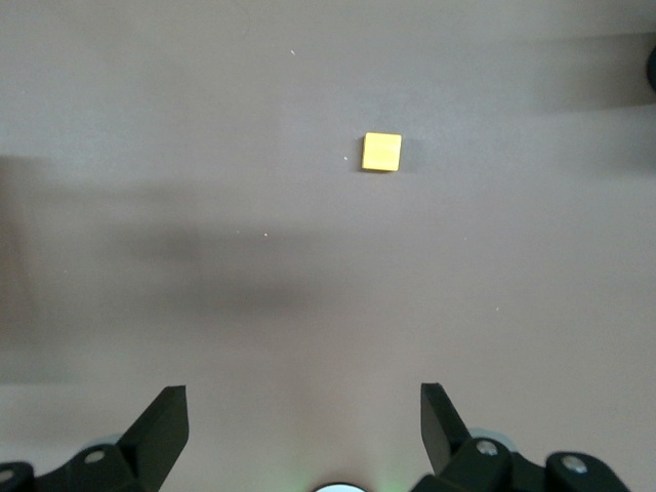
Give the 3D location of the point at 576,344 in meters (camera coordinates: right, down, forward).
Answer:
(0.406, 0.161, 0.649)

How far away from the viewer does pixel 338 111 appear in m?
0.59

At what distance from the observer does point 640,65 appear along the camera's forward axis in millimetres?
570

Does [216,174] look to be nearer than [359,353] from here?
Yes

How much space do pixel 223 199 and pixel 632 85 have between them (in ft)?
2.08

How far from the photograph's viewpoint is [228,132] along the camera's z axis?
0.61 meters

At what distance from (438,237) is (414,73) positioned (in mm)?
249

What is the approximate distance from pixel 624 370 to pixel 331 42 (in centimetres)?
70.7

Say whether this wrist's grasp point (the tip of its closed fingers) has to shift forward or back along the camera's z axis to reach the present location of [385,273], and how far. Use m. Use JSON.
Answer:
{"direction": "forward", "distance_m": 0.474}

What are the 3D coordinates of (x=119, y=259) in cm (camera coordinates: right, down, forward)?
(-34.6, 2.0, 64.7)

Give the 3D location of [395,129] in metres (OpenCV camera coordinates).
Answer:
(0.098, -0.178, 0.597)

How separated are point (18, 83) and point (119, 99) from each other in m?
0.15

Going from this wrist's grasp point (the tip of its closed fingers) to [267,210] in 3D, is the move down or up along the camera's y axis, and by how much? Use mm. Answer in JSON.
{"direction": "up", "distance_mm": 118}

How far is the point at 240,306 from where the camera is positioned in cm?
65.5

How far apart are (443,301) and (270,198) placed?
1.062 feet

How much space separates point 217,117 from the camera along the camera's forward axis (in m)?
0.60

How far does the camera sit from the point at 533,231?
618mm

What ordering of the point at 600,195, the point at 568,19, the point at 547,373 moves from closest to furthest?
1. the point at 568,19
2. the point at 600,195
3. the point at 547,373

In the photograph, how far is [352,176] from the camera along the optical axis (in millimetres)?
612

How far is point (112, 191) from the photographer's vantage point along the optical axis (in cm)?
62.7

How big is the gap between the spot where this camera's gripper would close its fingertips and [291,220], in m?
0.48

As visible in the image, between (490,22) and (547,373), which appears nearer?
(490,22)

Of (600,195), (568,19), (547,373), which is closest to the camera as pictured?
(568,19)

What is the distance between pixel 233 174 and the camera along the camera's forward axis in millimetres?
617

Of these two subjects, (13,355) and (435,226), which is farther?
(13,355)

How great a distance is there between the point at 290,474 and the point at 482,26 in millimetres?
797

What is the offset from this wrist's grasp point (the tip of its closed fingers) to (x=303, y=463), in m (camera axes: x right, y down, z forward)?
(-0.037, 0.327, 0.541)
